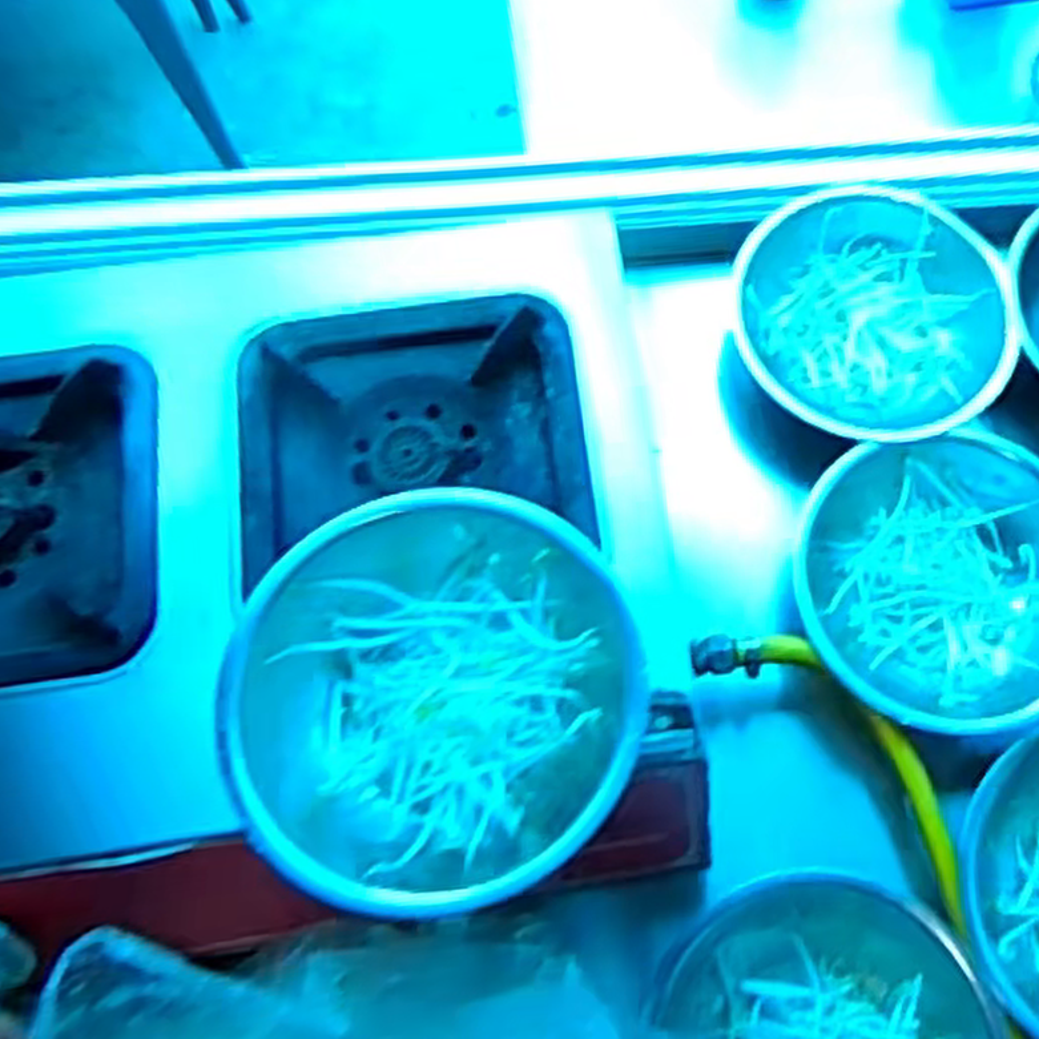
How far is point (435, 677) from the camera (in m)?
0.471
